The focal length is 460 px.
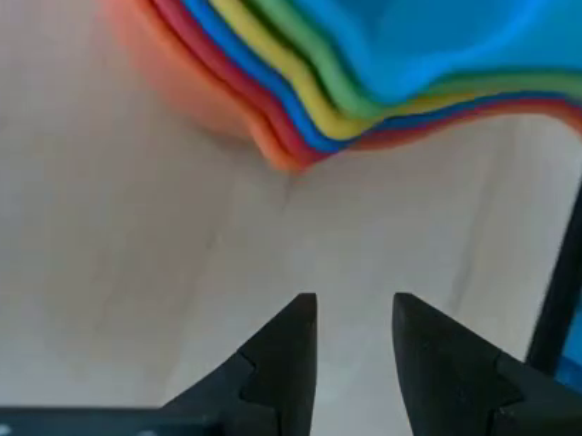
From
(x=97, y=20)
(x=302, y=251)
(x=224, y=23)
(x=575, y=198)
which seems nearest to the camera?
(x=224, y=23)

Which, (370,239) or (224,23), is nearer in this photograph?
(224,23)

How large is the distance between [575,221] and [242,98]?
0.173 metres

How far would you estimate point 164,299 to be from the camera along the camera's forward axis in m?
0.126

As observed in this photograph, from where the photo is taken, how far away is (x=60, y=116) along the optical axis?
0.372ft

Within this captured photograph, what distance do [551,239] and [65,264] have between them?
0.581ft

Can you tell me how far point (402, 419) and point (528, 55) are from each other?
132 mm

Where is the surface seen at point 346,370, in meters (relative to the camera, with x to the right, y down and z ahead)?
(0.019, 0.051, 0.151)

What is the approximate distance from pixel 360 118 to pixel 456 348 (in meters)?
0.041

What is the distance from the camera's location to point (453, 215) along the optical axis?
0.532ft

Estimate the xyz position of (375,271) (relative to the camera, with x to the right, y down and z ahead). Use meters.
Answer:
(0.029, 0.018, 0.152)

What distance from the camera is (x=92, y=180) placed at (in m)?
0.117

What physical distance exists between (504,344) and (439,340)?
0.122 m

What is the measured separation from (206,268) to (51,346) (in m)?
0.043

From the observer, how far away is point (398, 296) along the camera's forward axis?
0.103m

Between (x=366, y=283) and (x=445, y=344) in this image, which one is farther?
(x=366, y=283)

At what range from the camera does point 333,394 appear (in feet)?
0.492

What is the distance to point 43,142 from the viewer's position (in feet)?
0.369

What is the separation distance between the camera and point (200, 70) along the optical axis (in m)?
0.073

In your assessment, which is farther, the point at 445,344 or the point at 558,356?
the point at 558,356

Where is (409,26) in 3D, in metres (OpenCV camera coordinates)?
(0.018, -0.029, 0.069)

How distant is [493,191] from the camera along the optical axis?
169 millimetres

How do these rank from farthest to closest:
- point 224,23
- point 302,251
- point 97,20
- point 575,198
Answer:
point 575,198
point 302,251
point 97,20
point 224,23
